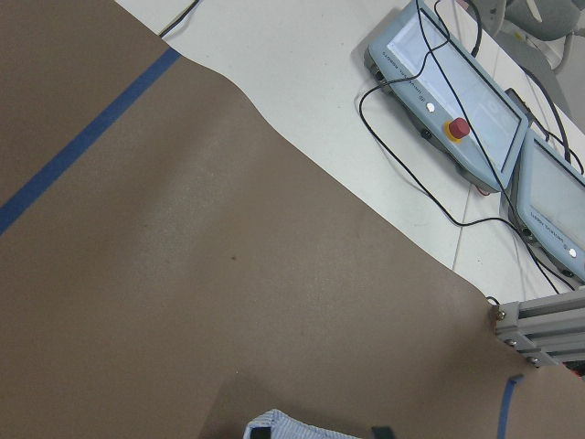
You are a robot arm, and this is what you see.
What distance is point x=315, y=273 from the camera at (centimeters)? Roughly 32.2 centimeters.
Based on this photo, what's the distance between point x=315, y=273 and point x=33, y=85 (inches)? Roughly 8.8 inches.
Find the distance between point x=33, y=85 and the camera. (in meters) Approximately 0.262 meters.
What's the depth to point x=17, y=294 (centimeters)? 22.0 centimeters, roughly.
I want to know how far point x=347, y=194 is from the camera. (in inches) Estimated at 14.5 inches.
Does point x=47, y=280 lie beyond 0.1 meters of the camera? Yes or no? Yes.
